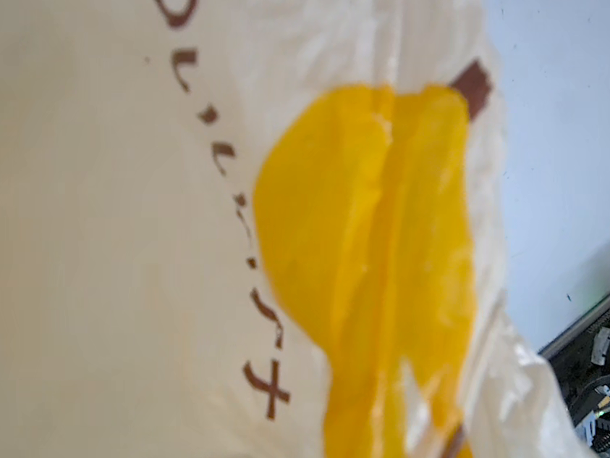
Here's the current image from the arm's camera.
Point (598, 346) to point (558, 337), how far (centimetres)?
4.2 cm
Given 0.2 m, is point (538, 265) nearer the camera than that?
no
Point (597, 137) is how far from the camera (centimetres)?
46.3 cm
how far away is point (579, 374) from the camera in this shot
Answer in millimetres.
452 mm
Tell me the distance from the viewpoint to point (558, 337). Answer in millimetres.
449 mm
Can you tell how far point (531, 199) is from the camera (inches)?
16.5 in
